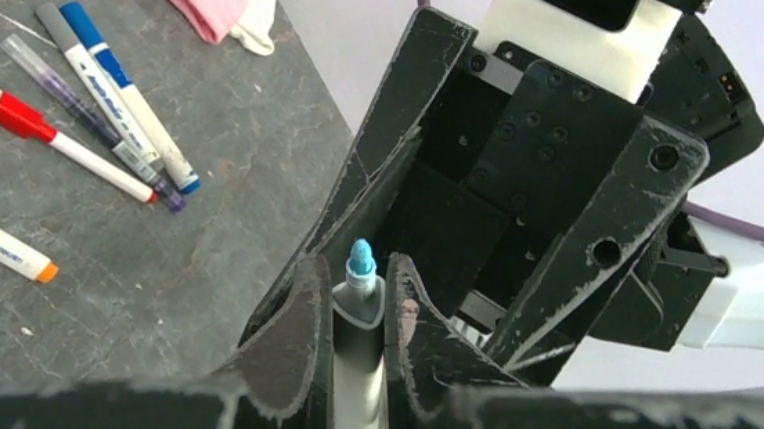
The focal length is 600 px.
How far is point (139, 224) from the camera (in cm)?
36.5
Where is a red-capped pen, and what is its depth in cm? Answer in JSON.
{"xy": [4, 108], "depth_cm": 30.8}
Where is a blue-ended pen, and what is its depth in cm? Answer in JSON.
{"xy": [179, 170], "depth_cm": 39.8}
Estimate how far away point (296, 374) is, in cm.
7.8
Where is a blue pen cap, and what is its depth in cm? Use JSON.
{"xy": [74, 11], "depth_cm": 37.9}
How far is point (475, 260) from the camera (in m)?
0.21
